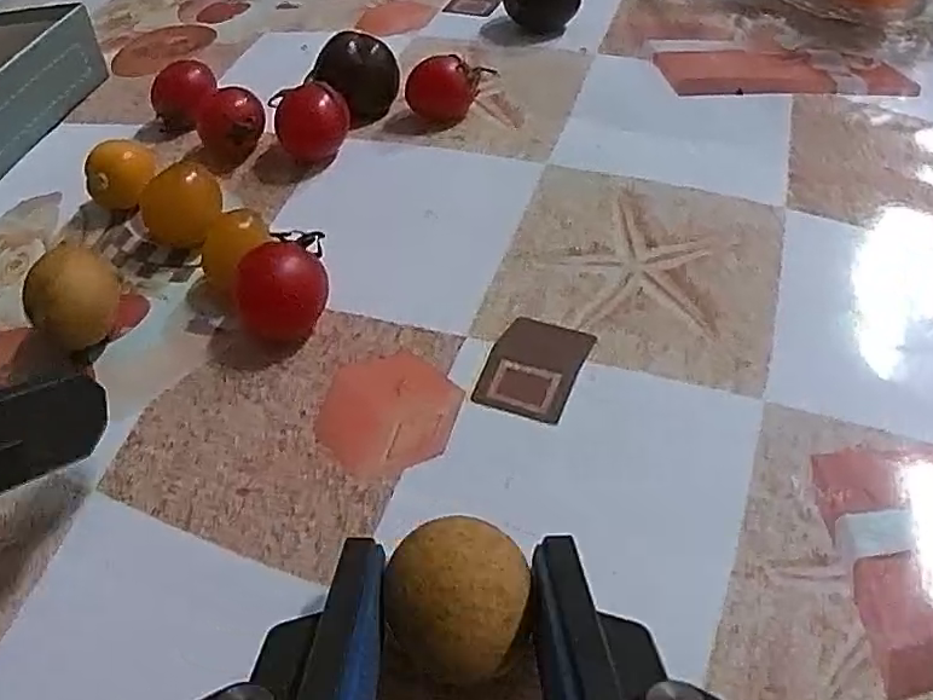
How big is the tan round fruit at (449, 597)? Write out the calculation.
Physical size ≈ 2.1 cm
Edges: (386, 576), (521, 621)
Apparent size = √((521 - 386)² + (621 - 576)²) = 142 px
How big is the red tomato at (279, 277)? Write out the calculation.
Physical size ≈ 2.3 cm
Edges: (273, 240), (290, 342)
Apparent size = √((290 - 273)² + (342 - 240)²) = 103 px
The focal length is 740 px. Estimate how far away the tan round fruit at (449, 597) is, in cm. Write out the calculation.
Depth = focal length × physical size / apparent size = 740 × 2.1 / 142 = 10.9 cm
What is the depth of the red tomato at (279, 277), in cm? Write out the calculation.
Depth = focal length × physical size / apparent size = 740 × 2.3 / 103 = 16.5 cm
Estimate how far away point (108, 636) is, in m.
0.13
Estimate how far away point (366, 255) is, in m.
0.18
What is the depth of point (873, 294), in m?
0.15
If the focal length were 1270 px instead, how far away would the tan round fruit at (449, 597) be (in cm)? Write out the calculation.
Depth = focal length × physical size / apparent size = 1270 × 2.1 / 142 = 18.8 cm
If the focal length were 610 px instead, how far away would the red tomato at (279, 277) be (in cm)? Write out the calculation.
Depth = focal length × physical size / apparent size = 610 × 2.3 / 103 = 13.6 cm
